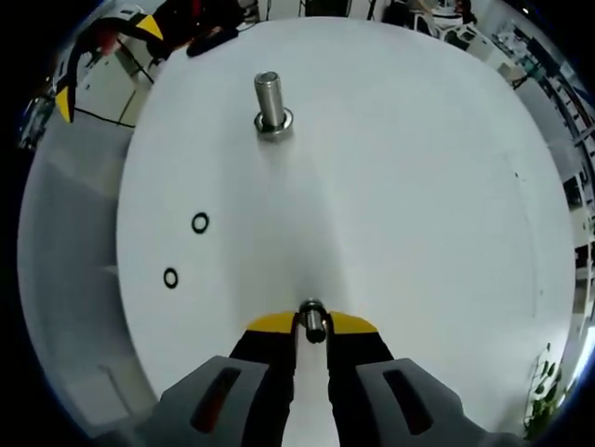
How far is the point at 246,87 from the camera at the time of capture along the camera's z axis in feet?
0.626

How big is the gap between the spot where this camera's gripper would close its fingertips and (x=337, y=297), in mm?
29

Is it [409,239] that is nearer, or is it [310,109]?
[409,239]

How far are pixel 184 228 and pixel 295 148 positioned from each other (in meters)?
0.124

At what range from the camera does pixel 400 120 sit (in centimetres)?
18.0

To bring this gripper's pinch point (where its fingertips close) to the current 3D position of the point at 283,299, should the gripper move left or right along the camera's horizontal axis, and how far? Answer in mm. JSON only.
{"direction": "left", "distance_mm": 20}

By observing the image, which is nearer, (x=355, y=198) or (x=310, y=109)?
(x=355, y=198)

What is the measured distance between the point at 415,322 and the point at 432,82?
34.6cm

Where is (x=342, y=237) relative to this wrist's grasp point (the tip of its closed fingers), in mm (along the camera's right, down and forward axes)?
(26, -55, 28)

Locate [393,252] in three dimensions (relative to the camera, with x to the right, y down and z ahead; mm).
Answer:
(73, 20, 150)

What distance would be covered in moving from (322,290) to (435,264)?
106 mm

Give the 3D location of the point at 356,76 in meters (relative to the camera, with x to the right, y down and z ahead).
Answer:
(0.068, -0.196, 0.196)

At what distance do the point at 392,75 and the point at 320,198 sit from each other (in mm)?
229

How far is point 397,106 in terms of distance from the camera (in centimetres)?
18.5

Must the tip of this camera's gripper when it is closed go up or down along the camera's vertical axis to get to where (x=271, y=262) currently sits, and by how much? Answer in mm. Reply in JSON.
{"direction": "up", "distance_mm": 36}

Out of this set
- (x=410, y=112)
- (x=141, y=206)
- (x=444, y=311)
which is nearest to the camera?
(x=444, y=311)

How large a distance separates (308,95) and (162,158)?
7.06 inches

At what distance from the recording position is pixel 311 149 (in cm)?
16.9

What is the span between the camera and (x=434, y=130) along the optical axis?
179 mm

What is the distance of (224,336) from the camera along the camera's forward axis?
0.136m

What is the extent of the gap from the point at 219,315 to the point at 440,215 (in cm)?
21.6

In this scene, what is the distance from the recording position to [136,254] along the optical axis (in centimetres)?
14.9

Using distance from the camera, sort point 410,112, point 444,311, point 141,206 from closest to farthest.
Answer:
1. point 444,311
2. point 141,206
3. point 410,112

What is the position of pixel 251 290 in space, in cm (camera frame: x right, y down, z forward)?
(-4.1, 4.8, 14.5)

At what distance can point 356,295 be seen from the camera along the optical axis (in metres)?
0.144

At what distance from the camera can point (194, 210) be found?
0.517 ft

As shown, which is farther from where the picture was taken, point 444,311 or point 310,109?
point 310,109
